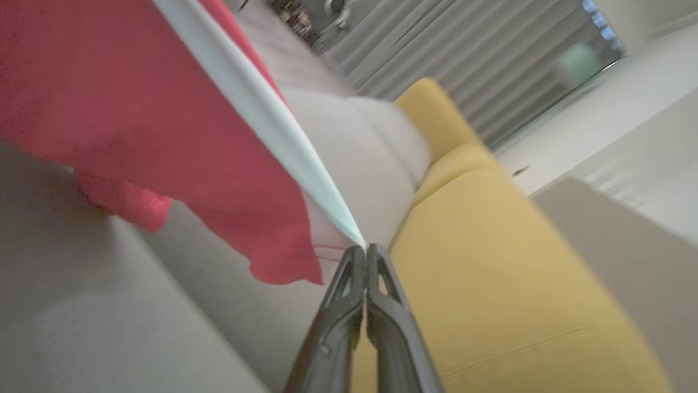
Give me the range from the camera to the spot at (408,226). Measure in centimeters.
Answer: 100.9 centimeters
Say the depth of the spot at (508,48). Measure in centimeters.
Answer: 307.7 centimeters
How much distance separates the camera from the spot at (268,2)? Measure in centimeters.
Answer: 286.2 centimeters
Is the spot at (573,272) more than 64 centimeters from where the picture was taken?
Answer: nope
